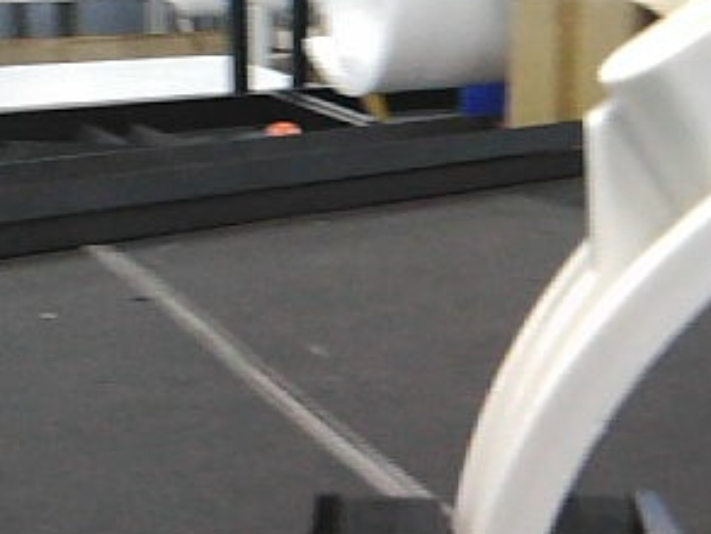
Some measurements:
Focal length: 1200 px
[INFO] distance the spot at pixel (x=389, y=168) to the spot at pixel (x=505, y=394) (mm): 1486
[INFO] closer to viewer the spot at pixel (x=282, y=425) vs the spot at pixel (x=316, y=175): spot at pixel (x=282, y=425)
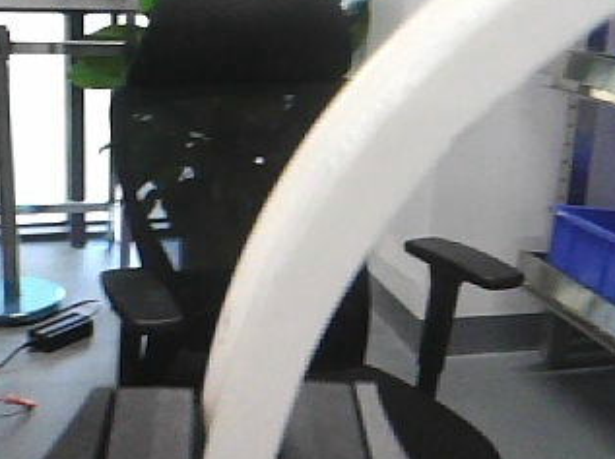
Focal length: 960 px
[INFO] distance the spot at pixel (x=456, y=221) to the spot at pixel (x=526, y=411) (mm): 494
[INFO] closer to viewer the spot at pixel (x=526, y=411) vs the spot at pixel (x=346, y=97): spot at pixel (x=346, y=97)
